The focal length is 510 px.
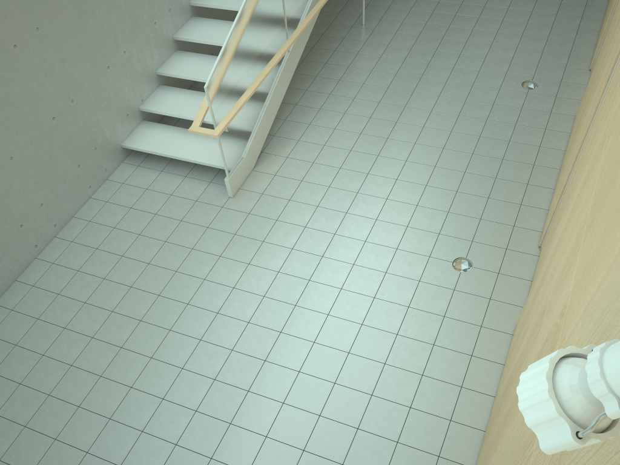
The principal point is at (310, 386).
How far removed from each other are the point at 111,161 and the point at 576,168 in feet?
15.8

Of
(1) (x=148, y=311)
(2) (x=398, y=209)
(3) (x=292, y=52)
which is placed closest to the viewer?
(1) (x=148, y=311)

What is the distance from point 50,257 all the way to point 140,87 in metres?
2.33

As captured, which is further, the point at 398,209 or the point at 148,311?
the point at 398,209

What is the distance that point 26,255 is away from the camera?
5.21m

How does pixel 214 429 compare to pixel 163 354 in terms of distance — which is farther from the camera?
pixel 163 354

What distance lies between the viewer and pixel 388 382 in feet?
13.8

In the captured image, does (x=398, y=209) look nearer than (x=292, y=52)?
Yes

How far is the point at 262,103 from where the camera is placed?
5558 mm

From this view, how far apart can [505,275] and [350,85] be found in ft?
11.5

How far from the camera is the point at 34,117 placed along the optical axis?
4.83 meters

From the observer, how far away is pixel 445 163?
555 centimetres

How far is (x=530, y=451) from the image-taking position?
1.74 metres

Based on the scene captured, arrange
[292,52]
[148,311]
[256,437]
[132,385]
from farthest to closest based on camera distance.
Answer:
[292,52] → [148,311] → [132,385] → [256,437]

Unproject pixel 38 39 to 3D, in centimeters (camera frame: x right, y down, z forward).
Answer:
(-245, -313, 463)

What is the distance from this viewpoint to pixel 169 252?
5197mm

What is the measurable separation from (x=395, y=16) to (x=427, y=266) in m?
4.75

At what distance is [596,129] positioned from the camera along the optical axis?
3397 mm

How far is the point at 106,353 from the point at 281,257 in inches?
74.1

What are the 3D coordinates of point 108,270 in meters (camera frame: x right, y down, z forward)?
(-2.02, -1.16, 5.14)

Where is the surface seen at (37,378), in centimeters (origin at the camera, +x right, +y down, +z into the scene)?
(-239, -7, 453)

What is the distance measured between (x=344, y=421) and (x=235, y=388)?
96 cm

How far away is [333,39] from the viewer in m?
7.06
